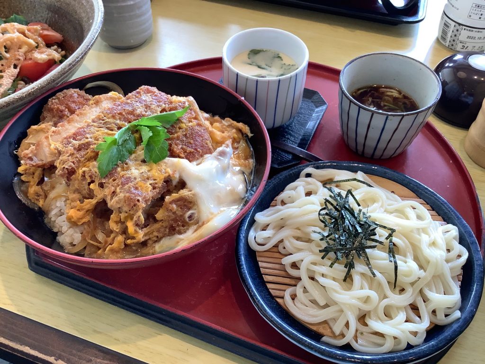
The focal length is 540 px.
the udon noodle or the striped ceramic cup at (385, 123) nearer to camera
udon noodle

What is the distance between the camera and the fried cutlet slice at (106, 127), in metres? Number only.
0.391

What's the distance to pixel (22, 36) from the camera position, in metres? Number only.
0.468

